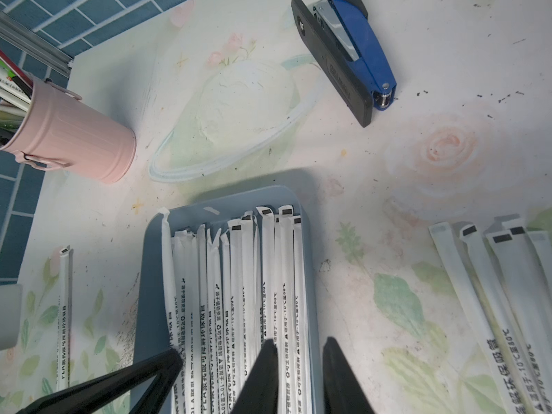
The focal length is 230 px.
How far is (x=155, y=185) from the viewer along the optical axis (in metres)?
0.353

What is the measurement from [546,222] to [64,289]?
0.591 m

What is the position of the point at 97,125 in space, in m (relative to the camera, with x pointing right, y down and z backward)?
(-0.244, -0.103, -0.342)

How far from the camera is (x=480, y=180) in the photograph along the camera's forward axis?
0.178 metres

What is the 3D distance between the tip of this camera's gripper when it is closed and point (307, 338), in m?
0.123

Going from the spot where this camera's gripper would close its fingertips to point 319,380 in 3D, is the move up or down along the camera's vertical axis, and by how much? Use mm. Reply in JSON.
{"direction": "down", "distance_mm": 83}

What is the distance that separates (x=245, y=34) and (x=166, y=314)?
1.167 ft

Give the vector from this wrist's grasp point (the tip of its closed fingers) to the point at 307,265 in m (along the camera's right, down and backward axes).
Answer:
(0.023, -0.003, -0.120)

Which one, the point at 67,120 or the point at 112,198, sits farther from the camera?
the point at 112,198

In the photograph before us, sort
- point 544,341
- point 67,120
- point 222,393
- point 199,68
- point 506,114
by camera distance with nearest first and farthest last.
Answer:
1. point 544,341
2. point 506,114
3. point 222,393
4. point 67,120
5. point 199,68

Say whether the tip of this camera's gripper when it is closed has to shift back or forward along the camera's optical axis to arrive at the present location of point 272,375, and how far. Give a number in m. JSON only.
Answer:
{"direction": "back", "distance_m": 0.019}

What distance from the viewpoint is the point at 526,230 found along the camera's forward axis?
158 mm

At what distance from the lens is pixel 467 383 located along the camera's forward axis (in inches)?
6.04

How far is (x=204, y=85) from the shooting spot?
0.355m

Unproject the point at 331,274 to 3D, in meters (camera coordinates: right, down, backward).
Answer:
(0.052, 0.058, -0.212)

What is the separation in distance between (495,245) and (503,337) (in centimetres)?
6.1

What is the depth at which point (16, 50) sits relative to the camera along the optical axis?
1.777 ft

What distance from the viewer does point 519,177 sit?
0.167m

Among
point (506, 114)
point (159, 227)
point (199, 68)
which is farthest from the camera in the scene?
point (199, 68)

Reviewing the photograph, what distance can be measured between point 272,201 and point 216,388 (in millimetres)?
177

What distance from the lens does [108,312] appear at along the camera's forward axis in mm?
336

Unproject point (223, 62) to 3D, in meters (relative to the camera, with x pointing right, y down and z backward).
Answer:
(-0.074, -0.194, -0.349)

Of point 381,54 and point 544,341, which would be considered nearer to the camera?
point 544,341

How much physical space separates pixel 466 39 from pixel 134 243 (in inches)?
17.47

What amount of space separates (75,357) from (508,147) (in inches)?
21.85

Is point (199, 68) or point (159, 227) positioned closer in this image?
point (159, 227)

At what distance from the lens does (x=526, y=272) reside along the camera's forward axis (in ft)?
0.499
